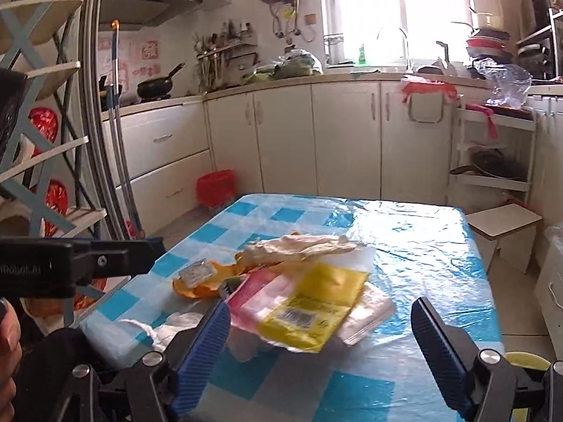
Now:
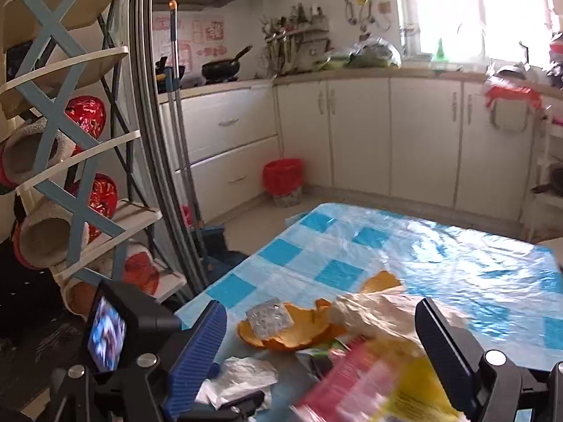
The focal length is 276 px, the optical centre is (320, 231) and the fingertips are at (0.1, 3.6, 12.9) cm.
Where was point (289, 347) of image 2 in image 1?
[214, 290]
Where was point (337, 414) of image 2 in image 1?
[243, 310]
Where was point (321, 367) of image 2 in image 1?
[234, 286]
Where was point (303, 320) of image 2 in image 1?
[227, 273]
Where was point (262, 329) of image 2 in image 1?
[191, 279]
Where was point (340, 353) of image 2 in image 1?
[248, 275]
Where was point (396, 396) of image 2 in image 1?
[294, 296]
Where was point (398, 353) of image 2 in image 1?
[297, 269]
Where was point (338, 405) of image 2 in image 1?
[244, 304]
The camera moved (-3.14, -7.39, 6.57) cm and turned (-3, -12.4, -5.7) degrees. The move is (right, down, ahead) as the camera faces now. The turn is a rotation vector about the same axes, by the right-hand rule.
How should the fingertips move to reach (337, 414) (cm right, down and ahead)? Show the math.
In image 1: (243, 310)
Lens distortion: too large to triangulate
Depth ~ 15.3 cm
Right of the camera ~ 1.1 cm
Down from the camera ~ 12.1 cm
Offset = (right, down, depth) - fingertips = (1.1, 12.1, 15.3) - (0.1, 3.6, 12.9) = (1.0, 8.5, 2.4) cm
Is that point where the fingertips would close? no
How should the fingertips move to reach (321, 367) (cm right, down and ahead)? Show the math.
In image 1: (234, 286)
Lens distortion: too large to triangulate
Depth ~ 20.4 cm
Right of the camera ~ 0.1 cm
Down from the camera ~ 11.0 cm
Offset = (right, down, depth) - fingertips = (0.1, 11.0, 20.4) - (0.1, 3.6, 12.9) = (0.0, 7.4, 7.5) cm
Is that point where the fingertips would close? no
